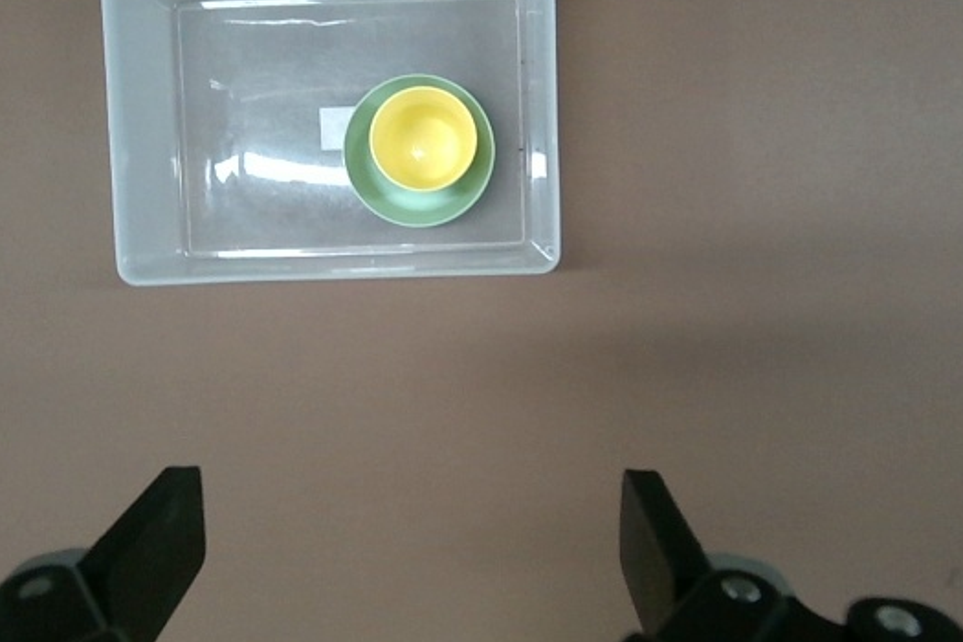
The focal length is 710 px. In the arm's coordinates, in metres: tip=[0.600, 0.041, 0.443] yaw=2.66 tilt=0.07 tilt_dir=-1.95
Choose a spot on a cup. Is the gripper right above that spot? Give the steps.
Cup: at (424, 138)
Spot straight below the gripper: (450, 308)
Offset right in the image: about -0.016 m
Offset up in the image: about 0.139 m
Image right, in the arm's axes = (cos(yaw), sin(yaw)) = (cos(2.66), sin(2.66)) = (-0.886, 0.463)
Image up, in the arm's axes = (-sin(yaw), cos(yaw)) = (-0.463, -0.886)
Move = offset right * image right + offset up * image up = -0.016 * (-0.886, 0.463) + 0.139 * (-0.463, -0.886) = (-0.050, -0.131) m
Target = tip + move = (0.600, 0.041) + (-0.050, -0.131) = (0.550, -0.090) m
Length of the move = sqrt((-0.050)^2 + (-0.131)^2) = 0.140 m
Lined up (within 0.02 m)? 0.140 >= 0.02, so no
